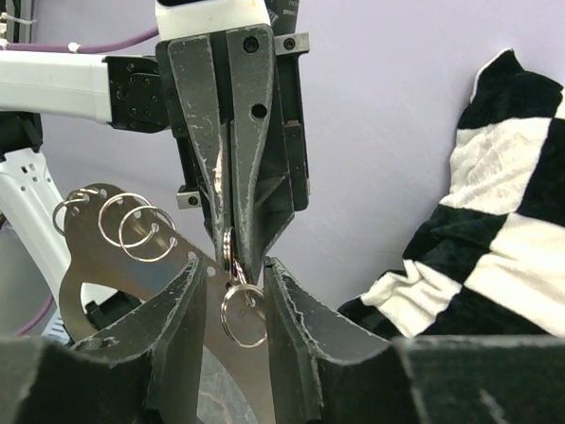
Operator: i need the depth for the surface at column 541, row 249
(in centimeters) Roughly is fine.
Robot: 59 centimeters
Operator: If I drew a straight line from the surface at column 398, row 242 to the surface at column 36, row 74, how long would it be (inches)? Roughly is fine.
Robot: 26 inches
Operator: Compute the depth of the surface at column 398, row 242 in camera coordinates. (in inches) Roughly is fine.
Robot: 32 inches
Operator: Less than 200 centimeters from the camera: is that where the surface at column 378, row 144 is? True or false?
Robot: True
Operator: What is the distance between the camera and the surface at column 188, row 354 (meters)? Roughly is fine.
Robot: 0.09 meters
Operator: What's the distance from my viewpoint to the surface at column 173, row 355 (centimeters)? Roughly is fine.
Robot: 7 centimeters
